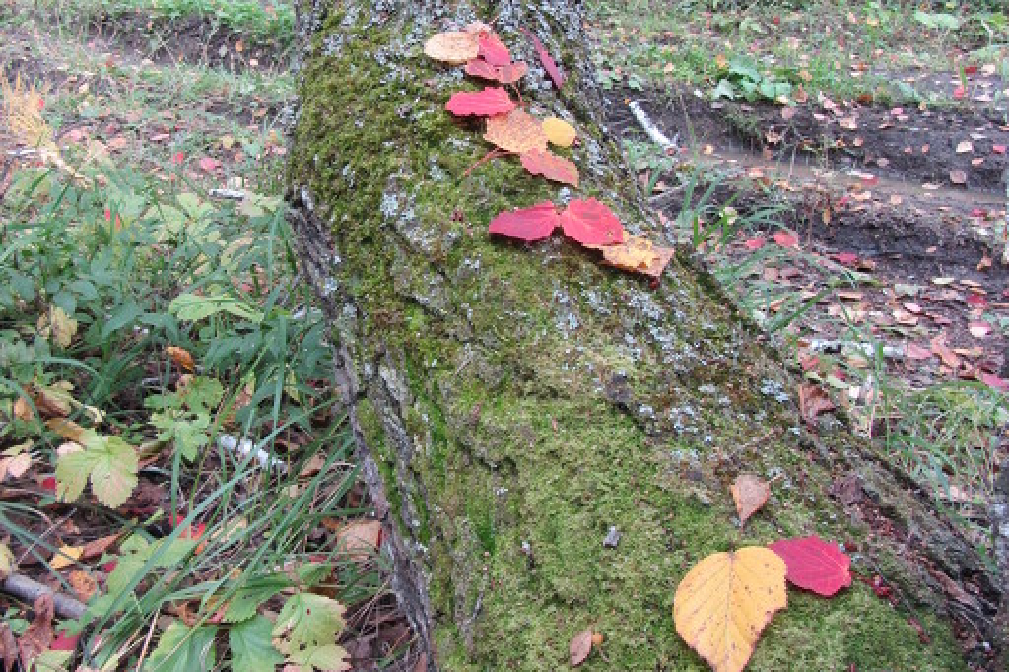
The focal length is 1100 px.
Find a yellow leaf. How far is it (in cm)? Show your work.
Position in the image: (730, 605)
Endpoints: (702, 659), (759, 546)
Span in the image = sqrt((759 - 702)**2 + (659 - 546)**2) = 127 px
Real span ~ 7.1 cm
Distance from the camera = focal length * real span / span in the image = 1100 * 7.1 / 127 = 61.5 cm
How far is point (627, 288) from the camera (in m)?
0.823
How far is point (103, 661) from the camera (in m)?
1.039
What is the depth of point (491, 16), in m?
1.015
